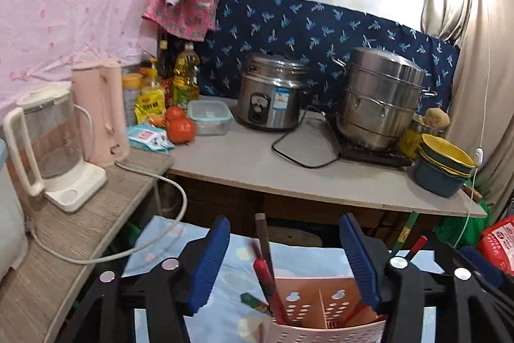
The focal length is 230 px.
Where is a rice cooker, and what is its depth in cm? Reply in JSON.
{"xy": [272, 92], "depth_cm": 75.2}
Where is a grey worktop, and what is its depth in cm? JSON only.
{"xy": [321, 172], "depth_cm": 65.9}
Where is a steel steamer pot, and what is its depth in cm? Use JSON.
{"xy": [380, 96], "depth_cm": 65.6}
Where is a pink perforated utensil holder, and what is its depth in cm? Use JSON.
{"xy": [321, 338], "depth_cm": 19.2}
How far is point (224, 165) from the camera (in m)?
0.602
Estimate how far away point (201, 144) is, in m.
0.681
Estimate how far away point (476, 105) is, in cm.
79.8
